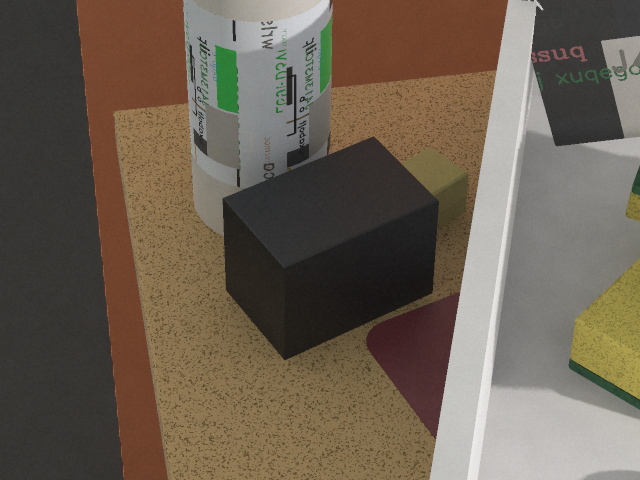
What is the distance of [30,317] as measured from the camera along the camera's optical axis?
1.863 metres

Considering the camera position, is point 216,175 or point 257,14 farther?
point 216,175

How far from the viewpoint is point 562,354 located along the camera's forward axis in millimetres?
961

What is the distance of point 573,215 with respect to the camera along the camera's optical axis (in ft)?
3.403

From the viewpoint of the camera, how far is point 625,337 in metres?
0.921

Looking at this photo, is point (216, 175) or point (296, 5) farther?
point (216, 175)

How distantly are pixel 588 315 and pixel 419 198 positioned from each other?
10.3 centimetres

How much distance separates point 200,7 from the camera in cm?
92.8

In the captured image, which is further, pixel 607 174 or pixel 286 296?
pixel 607 174

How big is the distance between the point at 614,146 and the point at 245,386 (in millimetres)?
277

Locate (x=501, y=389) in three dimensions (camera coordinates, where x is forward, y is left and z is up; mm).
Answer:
(943, -91, -75)

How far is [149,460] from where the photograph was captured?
161.1 cm

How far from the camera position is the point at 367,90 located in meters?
1.119

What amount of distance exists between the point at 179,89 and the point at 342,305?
0.421 meters

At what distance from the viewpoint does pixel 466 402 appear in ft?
2.345

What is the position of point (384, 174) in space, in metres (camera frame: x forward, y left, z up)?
(0.963, -0.033, 0.034)

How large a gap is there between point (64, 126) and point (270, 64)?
1166 millimetres
